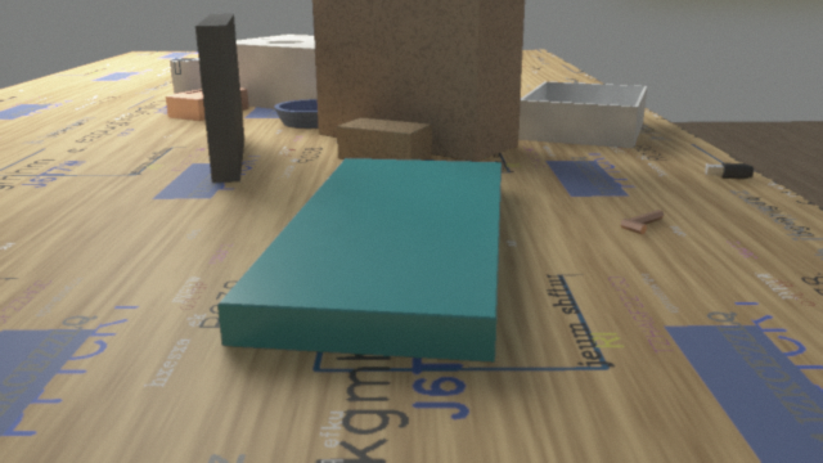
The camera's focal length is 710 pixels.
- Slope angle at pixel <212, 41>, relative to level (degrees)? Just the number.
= 90
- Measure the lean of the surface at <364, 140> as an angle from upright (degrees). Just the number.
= 0
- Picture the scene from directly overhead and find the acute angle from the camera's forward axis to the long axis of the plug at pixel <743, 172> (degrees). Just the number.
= 79
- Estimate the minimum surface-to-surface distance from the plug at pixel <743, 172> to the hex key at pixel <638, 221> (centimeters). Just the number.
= 12
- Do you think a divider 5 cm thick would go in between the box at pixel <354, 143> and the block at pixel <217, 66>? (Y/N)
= Y.
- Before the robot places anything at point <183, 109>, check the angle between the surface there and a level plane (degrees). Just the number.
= 90
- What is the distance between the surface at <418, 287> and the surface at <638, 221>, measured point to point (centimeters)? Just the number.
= 20
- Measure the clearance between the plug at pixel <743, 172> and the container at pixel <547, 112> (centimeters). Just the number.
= 10
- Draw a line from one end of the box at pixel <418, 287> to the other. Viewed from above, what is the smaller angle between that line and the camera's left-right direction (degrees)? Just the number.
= 83
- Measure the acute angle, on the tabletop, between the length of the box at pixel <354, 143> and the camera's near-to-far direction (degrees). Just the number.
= 64
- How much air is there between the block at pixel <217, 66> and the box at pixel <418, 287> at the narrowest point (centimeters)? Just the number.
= 8
